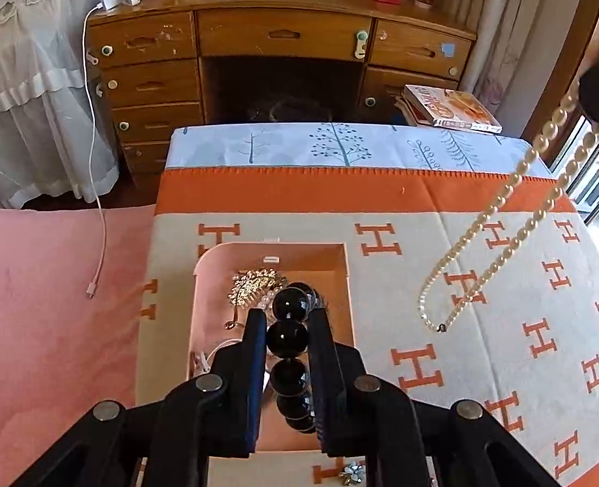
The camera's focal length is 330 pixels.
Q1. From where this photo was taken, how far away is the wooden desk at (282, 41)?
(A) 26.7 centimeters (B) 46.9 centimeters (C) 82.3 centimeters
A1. (C)

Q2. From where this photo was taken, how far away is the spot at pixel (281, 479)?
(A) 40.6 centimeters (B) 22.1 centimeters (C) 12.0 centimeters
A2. (B)

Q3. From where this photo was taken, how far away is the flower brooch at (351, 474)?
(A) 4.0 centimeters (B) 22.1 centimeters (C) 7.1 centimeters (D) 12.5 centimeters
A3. (B)

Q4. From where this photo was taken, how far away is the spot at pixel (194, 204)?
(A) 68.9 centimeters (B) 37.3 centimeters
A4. (B)

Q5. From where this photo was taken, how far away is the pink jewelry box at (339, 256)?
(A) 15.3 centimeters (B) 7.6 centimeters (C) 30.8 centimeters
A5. (C)

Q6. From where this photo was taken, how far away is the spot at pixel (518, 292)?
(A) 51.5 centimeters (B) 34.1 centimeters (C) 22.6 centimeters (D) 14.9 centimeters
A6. (B)

